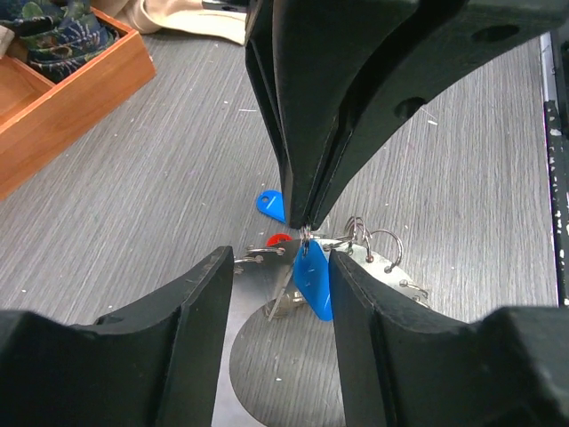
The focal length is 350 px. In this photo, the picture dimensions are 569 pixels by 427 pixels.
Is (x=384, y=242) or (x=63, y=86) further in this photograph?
(x=63, y=86)

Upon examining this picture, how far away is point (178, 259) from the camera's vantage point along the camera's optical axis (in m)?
0.266

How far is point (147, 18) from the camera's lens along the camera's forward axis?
14.61 inches

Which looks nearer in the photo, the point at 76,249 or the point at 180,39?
the point at 76,249

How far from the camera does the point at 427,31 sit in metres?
0.068

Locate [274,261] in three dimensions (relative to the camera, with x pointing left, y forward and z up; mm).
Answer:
(5, 175, -23)

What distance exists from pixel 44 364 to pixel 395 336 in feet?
0.168

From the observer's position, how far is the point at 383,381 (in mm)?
68

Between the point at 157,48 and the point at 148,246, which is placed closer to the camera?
the point at 148,246

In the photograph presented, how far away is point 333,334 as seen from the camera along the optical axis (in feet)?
0.772

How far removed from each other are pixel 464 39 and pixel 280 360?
0.211 metres

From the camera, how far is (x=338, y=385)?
22.1 centimetres

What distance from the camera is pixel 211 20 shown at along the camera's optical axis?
378 millimetres

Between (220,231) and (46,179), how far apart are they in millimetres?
171

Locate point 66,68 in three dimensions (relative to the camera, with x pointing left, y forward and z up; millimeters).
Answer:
(194, 305, 131)

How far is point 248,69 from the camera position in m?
0.141

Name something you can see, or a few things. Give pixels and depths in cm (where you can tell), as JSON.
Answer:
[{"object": "blue-capped key", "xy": [313, 280], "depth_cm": 14.6}, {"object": "red cap", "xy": [277, 238]}]

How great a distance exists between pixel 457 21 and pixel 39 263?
1.029 feet
